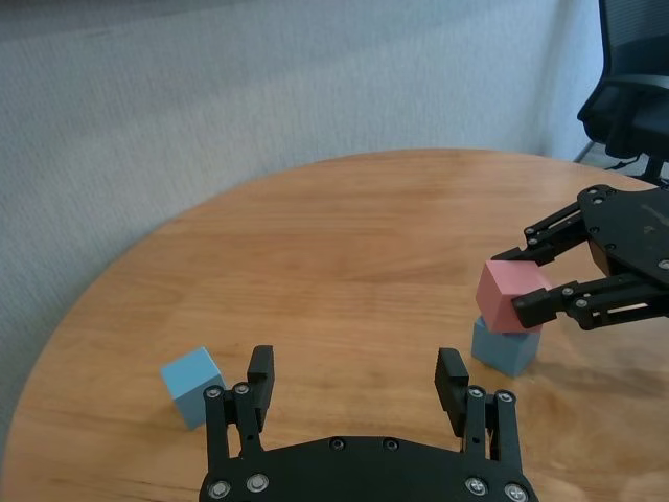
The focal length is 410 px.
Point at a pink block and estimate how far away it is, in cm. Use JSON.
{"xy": [505, 281], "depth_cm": 22.8}
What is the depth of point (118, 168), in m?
0.44
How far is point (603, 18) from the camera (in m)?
1.38
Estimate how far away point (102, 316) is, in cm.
35.6
